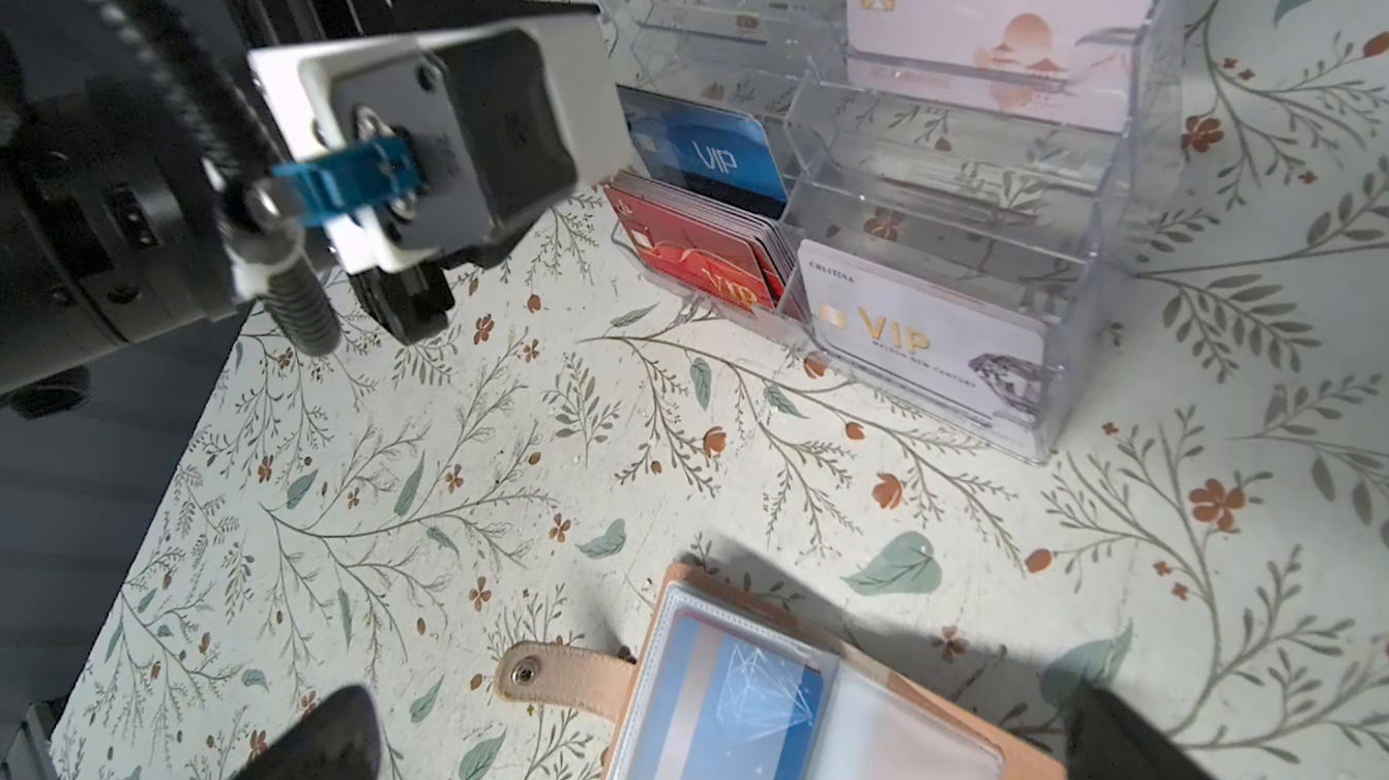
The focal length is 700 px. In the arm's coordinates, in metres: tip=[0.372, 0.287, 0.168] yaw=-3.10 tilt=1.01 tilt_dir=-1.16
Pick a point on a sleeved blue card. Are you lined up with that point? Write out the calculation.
Sleeved blue card: at (712, 757)
Going straight down, the gripper lands at: (952, 702)
Gap right in the image ≈ -0.081 m
Gap up in the image ≈ -0.016 m
Image right, in the arm's axes = (cos(yaw), sin(yaw)) = (cos(-3.10), sin(-3.10)) = (-0.999, -0.042)
Image up, in the arm's axes = (-sin(yaw), cos(yaw)) = (0.042, -0.999)
Move = gap right * image right + gap up * image up = -0.081 * (-0.999, -0.042) + (-0.016) * (0.042, -0.999) = (0.080, 0.019) m
Target = tip + move = (0.372, 0.287) + (0.080, 0.019) = (0.452, 0.306) m
Length of the move = sqrt(0.080^2 + 0.019^2) = 0.082 m
Lined up (within 0.02 m)? 0.082 >= 0.02, so no
